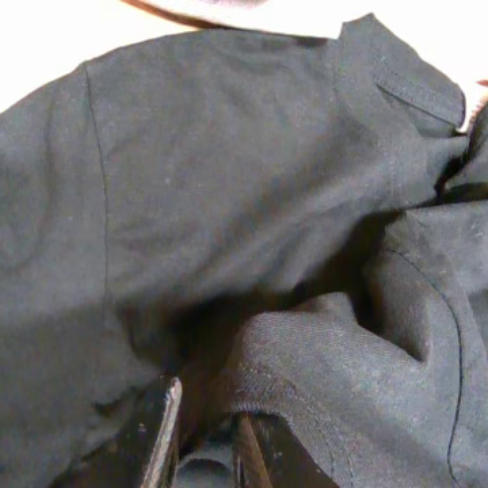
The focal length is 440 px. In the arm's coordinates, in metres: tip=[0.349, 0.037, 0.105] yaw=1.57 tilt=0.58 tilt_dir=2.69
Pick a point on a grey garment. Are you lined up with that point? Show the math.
Grey garment: pixel (231, 195)
Spot straight below the gripper: (139, 329)
Gap right in the picture ≈ 0.044 m
Gap up in the picture ≈ 0.065 m
Picture right, in the arm's axes = (cos(yaw), sin(yaw)) = (cos(1.57), sin(1.57)) = (0.001, 1.000)
Picture up, in the arm's axes = (-sin(yaw), cos(yaw)) = (-1.000, 0.001)
Move = gap right × picture right + gap up × picture up = 0.044 × (0.001, 1.000) + 0.065 × (-1.000, 0.001) = (-0.065, 0.044) m
New position = tip + move = (0.349, 0.037) + (-0.065, 0.044) = (0.284, 0.081) m
Length of the move = √((-0.065)² + 0.044²) = 0.078 m
Lined up (within 0.02 m)? 0.078 ≥ 0.02, so no
